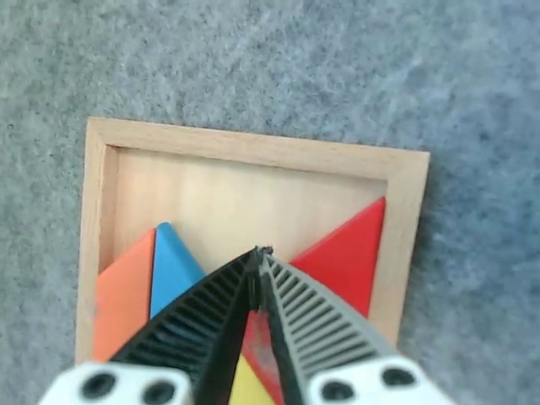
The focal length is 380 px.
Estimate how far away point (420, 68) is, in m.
0.112
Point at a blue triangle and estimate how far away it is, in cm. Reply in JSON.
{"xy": [177, 270], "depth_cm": 13.5}
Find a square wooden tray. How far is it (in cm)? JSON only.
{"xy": [234, 191], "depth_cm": 13.3}
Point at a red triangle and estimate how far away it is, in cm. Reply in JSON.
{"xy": [342, 261], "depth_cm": 11.6}
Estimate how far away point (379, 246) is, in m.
0.115
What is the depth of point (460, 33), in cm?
10.7
